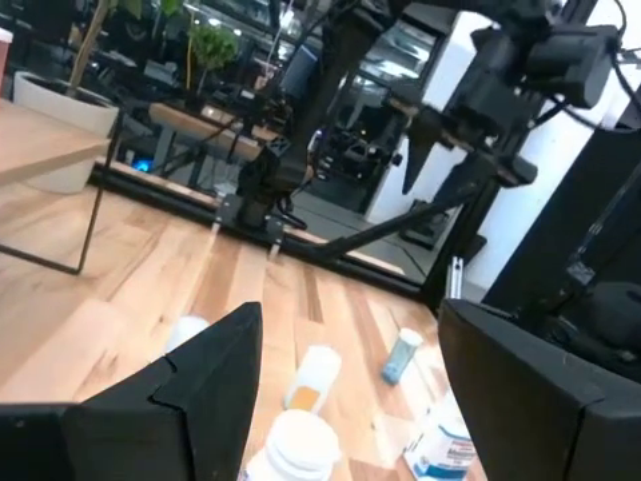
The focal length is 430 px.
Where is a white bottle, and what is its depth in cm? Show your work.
Pixel: (319, 369)
Endpoints: (297, 372), (330, 388)
Size in the image = sqrt((330 - 297)**2 + (388 - 372)**2) = 37 px
Actual size ~ 3.2 cm
Depth = focal length * actual size / size in the image = 430 * 3.2 / 37 = 37.2 cm
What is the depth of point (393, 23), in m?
0.64
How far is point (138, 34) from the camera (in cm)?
306.4
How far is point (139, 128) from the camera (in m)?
2.81
